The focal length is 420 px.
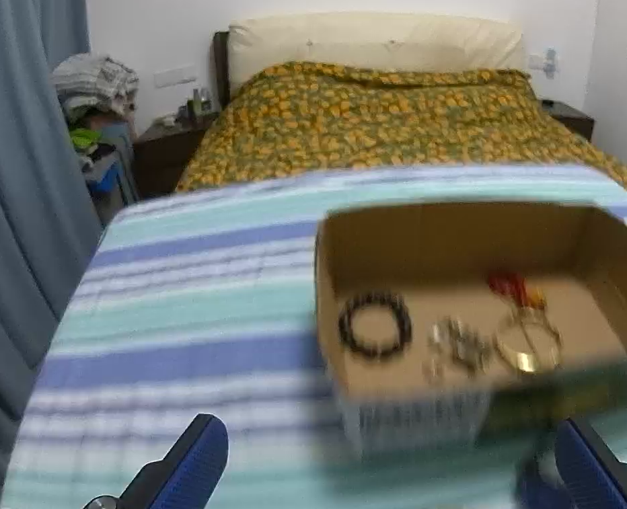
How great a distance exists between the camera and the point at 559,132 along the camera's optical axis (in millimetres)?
1696

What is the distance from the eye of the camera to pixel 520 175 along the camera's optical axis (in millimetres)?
634

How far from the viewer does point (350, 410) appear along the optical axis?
0.24m

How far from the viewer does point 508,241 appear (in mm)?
394

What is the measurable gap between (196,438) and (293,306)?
32.0 cm

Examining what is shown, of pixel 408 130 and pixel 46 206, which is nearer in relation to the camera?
pixel 46 206

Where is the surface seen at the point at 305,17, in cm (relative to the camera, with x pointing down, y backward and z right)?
(-125.4, -194.8, -9.3)

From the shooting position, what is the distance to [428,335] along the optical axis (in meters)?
0.35

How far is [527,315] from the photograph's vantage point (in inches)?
14.28

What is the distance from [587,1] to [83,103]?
301.8cm

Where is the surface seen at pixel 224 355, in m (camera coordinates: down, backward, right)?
(0.090, -0.369, -0.084)

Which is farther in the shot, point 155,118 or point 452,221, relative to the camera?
point 155,118

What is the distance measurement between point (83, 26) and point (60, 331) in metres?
2.30

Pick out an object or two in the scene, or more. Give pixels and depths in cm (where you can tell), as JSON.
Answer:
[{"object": "gold bangle", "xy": [527, 341]}, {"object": "striped cloth", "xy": [177, 328], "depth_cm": 40.4}, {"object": "open cardboard box", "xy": [460, 241], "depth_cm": 39.3}, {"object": "yellow-patterned cover", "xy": [379, 120], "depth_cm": 181.7}, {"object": "red ornament", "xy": [510, 284], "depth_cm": 39.6}, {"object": "black bead bracelet", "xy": [376, 325]}]

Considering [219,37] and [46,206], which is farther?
[219,37]

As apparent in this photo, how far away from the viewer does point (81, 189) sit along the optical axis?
1648 millimetres

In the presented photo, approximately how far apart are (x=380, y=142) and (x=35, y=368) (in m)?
1.64

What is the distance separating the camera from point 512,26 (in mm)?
1997
